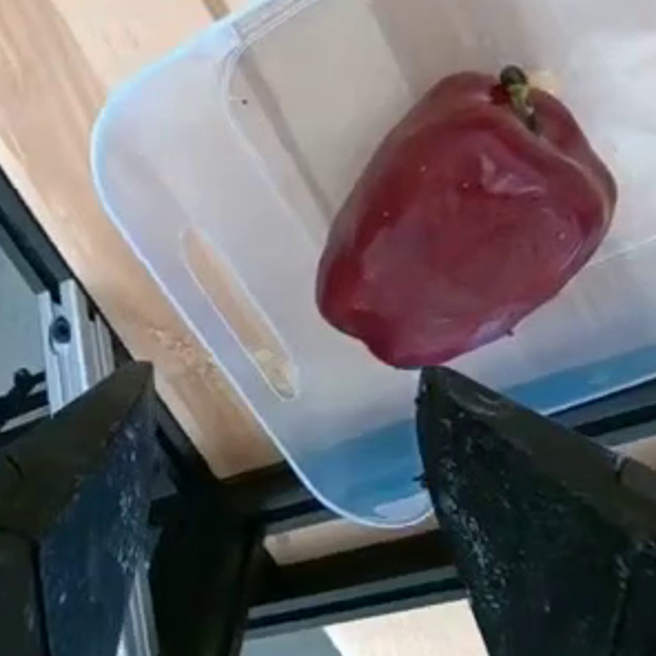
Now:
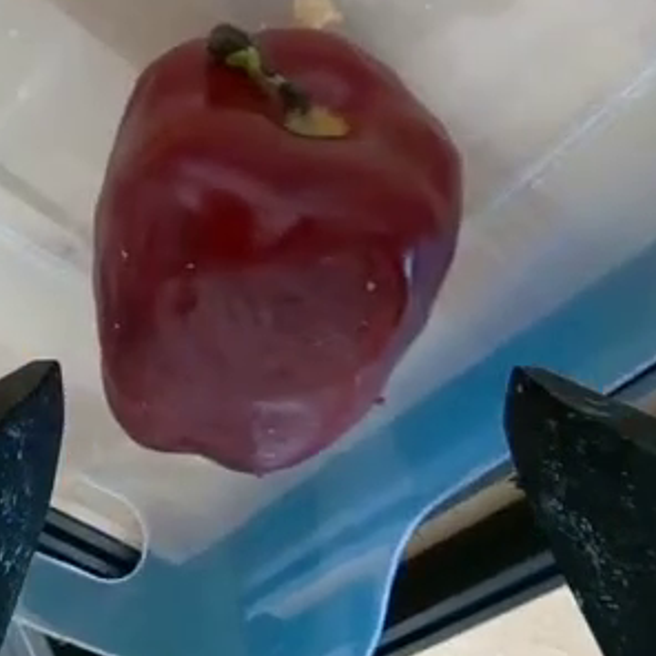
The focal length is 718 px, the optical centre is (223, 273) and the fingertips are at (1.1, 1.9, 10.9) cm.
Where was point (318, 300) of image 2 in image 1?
[524, 234]
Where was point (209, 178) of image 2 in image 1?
[496, 141]
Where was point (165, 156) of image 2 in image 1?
[467, 122]
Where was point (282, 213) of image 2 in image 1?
[530, 175]
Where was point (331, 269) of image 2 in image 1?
[545, 216]
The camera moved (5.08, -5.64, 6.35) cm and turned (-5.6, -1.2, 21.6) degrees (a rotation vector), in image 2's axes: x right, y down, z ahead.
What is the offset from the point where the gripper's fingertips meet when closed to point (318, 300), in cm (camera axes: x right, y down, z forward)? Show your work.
Same point in image 1: (524, 234)
Lens distortion: small
Corrected for the turn = (524, 234) rotated by (5.6, 1.2, -21.6) degrees = (497, 50)
Parallax in y = 50 - 300 = -250 px
Pixels from centre = 50 - 273 = -223 px
Depth = (focal length · move down - pixels from centre · move ahead) / parallax = (718 · (-5.64) - (-223) · 6.35) / (-250) = (-4049.52 - (-1416.05)) / (-250) = -2633.47 / (-250) = 10.5 cm
Right of the camera = (x - centre x) · depth / focal length = (318 - 223) · 10.5 / 718 = 1.4 cm
Down from the camera = (y - centre y) · depth / focal length = (300 - 273) · 10.5 / 718 = 0.4 cm
Offset = (right, down, depth) - fingertips = (1.4, 0.4, 10.5) - (1.1, 1.9, 10.9) = (0.3, -1.5, -0.4) cm
If I closed now, would that point be between the fingertips? maybe
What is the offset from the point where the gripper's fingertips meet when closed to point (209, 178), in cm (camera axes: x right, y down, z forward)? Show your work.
Same point in image 1: (496, 141)
Lens distortion: small
Corrected for the turn = (496, 141) rotated by (5.6, 1.2, -21.6) degrees = (438, -31)
Parallax in x = 438 - 209 = 229 px
Pixels from centre = 438 - 223 = 215 px
Depth = (focal length · move right - pixels from centre · move ahead) / parallax = (718 · 5.08 - 215 · 6.35) / 229 = (3647.44 - 1365.25) / 229 = 2282.19 / 229 = 10.0 cm
Right of the camera = (x - centre x) · depth / focal length = (209 - 223) · 10.0 / 718 = -0.2 cm
Down from the camera = (y - centre y) · depth / focal length = (178 - 273) · 10.0 / 718 = -1.3 cm
Offset = (right, down, depth) - fingertips = (-0.2, -1.3, 10.0) - (1.1, 1.9, 10.9) = (-1.3, -3.2, -0.9) cm
If I closed now, would that point be between the fingertips? no
